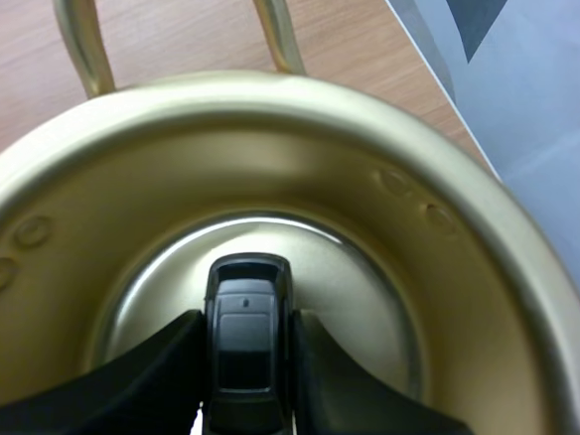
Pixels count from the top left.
What's the depth of the pot seen at (450, 277) in this frame, in inches?
Answer:
Depth: 4.1 inches.
What's the depth of the small black toy car seen at (246, 300) in this frame, in inches?
Answer:
Depth: 4.2 inches.
What's the depth of the spot at pixel (365, 275) in this frame, in inches?
Answer:
Depth: 5.6 inches.
What's the depth of the spot at pixel (547, 336) in this frame, in inches?
Answer:
Depth: 3.1 inches.
What's the depth of the spot at pixel (77, 81) in this frame, in inches?
Answer:
Depth: 6.7 inches.
What's the depth of the spot at pixel (250, 78) in this frame, in inches?
Answer:
Depth: 3.8 inches.
From where the camera stands, is the spot at pixel (135, 223) or the spot at pixel (509, 394) closer?
Answer:
Going with the spot at pixel (509, 394).
